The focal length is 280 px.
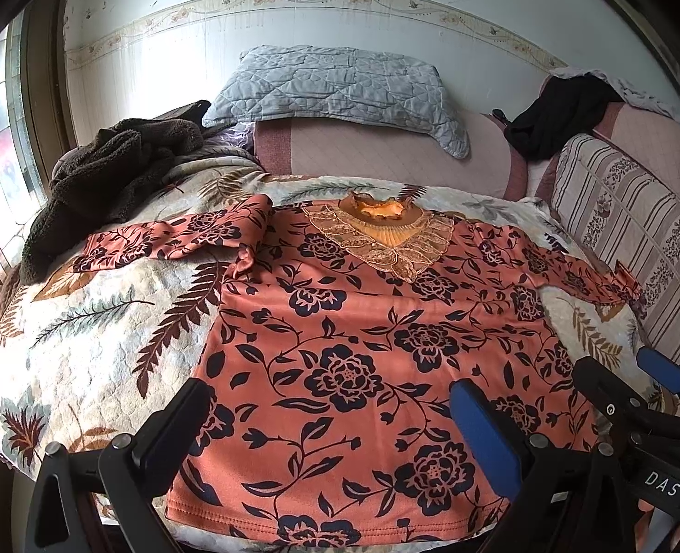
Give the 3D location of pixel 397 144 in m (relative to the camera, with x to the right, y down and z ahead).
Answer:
(0.147, -0.336, 0.656)

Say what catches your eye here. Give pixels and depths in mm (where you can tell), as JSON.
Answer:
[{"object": "striped cushion", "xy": [623, 222]}, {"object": "grey quilted pillow", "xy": [338, 92], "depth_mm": 535}, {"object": "black garment", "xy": [554, 116]}, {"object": "leaf-patterned bedspread", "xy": [99, 332], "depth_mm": 261}, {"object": "lace collar", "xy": [400, 255]}, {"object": "dark brown fleece", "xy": [112, 175], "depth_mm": 421}]

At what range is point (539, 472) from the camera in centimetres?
4.7

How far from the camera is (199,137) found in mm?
597

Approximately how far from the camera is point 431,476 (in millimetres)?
196

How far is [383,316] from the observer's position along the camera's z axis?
33.2 cm

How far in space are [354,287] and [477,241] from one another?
29.3cm

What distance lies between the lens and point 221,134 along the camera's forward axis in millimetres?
682

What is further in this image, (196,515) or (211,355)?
(211,355)

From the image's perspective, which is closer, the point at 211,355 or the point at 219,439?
the point at 219,439

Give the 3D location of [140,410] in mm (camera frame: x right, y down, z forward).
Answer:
(-201, 131, 208)

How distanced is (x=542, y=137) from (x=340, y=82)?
0.635 meters

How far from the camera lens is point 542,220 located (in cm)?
65.1

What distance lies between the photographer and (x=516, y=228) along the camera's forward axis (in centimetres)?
50.8

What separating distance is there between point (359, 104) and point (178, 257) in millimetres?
491

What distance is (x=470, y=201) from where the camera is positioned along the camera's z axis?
657 mm

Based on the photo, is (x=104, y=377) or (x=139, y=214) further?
(x=139, y=214)

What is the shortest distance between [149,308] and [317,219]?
307 millimetres
